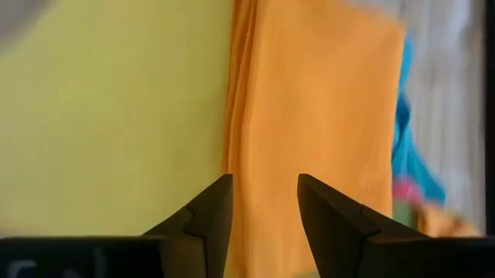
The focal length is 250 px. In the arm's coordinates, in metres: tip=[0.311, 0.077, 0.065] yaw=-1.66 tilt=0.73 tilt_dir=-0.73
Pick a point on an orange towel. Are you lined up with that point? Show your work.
Orange towel: pixel (317, 57)
Going straight down, the gripper lands at: (211, 187)
Offset right in the picture ≈ 0.061 m
Offset up in the picture ≈ 0.092 m
Picture right, in the arm's axes = (cos(yaw), sin(yaw)) = (cos(-1.66), sin(-1.66)) = (-0.089, -0.996)
Picture up, in the arm's axes = (-sin(yaw), cos(yaw)) = (0.996, -0.089)
Move = offset right × picture right + offset up × picture up = 0.061 × (-0.089, -0.996) + 0.092 × (0.996, -0.089) = (0.086, -0.069) m
New position = tip + move = (0.311, 0.077) + (0.086, -0.069) = (0.397, 0.008) m
Length of the move = √(0.086² + (-0.069)²) = 0.110 m
Lined up (within 0.02 m)? 0.110 ≥ 0.02, so no
